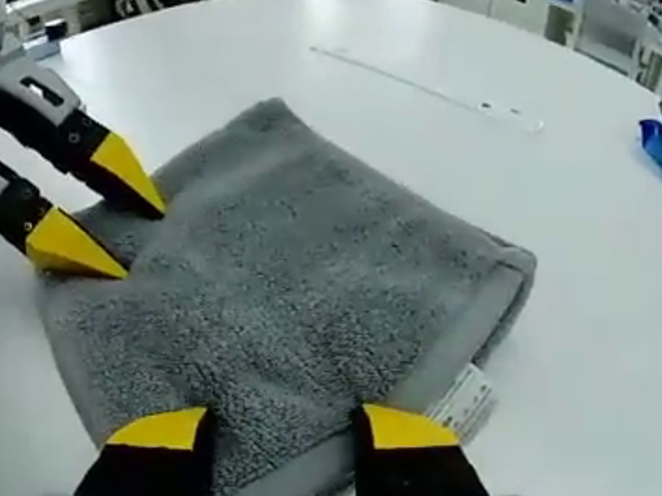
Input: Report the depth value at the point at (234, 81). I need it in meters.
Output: 0.359 meters or so.
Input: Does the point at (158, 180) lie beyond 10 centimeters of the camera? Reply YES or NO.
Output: YES.
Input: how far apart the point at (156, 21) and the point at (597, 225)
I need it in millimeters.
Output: Estimated: 727 millimeters.
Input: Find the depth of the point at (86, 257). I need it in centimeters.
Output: 14.5 centimeters, roughly.
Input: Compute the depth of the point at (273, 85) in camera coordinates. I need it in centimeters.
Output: Depth: 35.5 centimeters.
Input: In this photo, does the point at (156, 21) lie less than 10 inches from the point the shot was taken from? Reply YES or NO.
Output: NO.
